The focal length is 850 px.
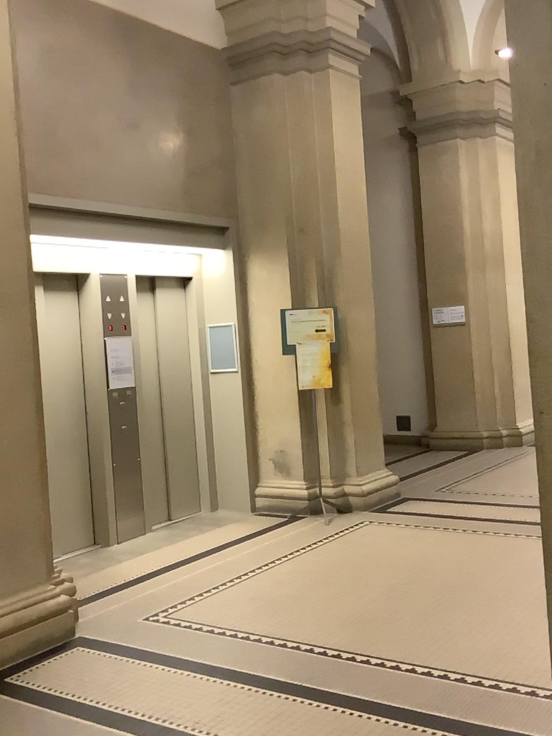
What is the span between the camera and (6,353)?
454cm

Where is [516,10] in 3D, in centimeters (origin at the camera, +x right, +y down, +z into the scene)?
(69, -103, 244)

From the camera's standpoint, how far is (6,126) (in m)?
4.61

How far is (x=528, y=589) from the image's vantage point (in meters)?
4.89

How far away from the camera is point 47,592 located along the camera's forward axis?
4623 mm

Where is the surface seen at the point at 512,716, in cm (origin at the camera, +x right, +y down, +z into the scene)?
(92, 136, 342)

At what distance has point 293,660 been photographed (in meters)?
4.11

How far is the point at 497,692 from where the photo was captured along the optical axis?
11.9 ft

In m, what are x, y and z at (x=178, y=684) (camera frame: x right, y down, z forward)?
(-0.45, 1.44, 3.92)

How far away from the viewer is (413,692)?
3.69m

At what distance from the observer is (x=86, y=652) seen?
437cm

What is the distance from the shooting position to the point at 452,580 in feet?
16.7
